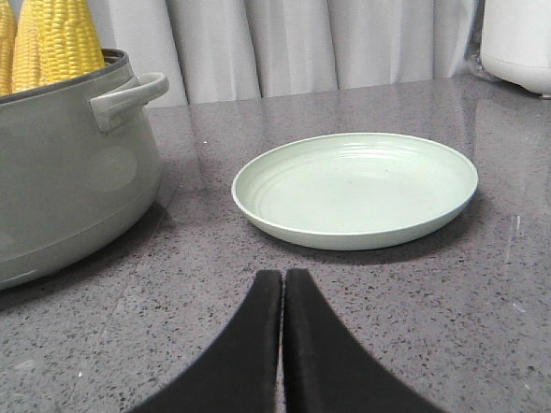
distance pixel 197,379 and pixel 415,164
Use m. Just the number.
0.376
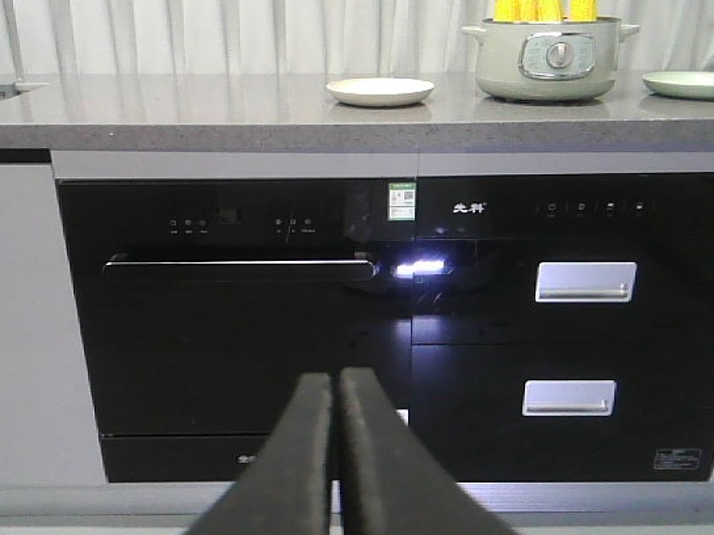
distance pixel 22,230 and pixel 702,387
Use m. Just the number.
1.220
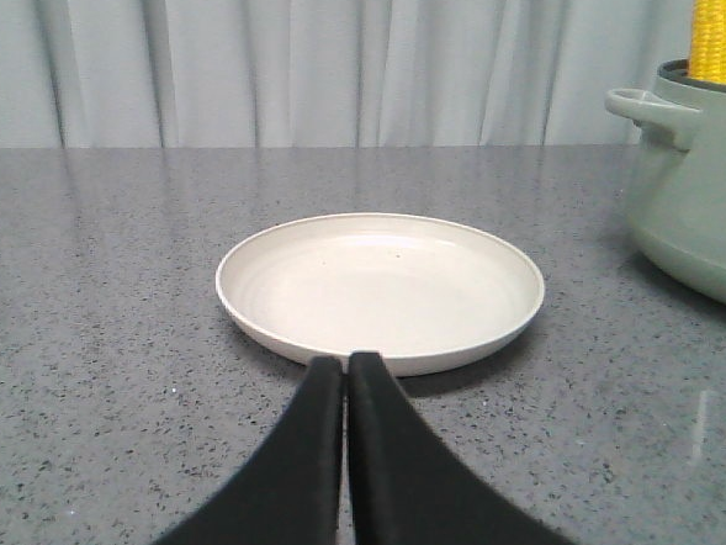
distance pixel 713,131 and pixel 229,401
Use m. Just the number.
0.301
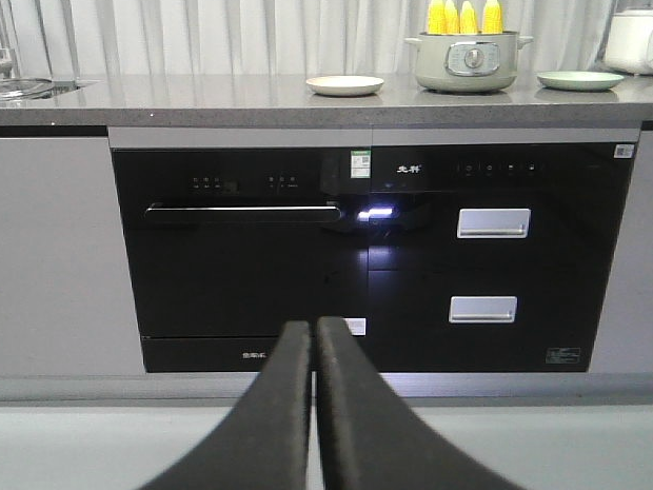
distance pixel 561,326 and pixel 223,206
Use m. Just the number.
0.902
